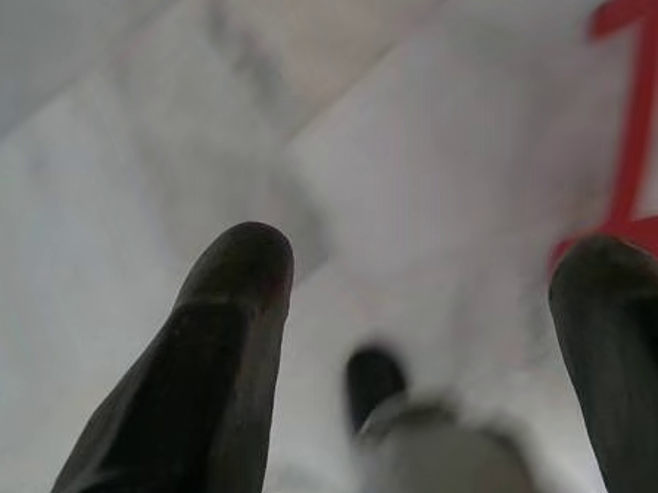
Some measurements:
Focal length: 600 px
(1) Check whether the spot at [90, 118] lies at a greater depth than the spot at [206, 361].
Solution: yes
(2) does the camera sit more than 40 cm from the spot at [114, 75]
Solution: yes
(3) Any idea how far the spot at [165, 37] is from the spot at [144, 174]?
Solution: About 15.6 cm.
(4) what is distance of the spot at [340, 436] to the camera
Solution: The spot at [340, 436] sits about 65.9 cm away.
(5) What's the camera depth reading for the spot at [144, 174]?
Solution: About 68.1 cm from the camera.
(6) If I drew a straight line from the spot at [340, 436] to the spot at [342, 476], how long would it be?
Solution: About 4.3 cm apart.
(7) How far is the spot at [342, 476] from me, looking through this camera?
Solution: Its depth is about 65.8 cm.
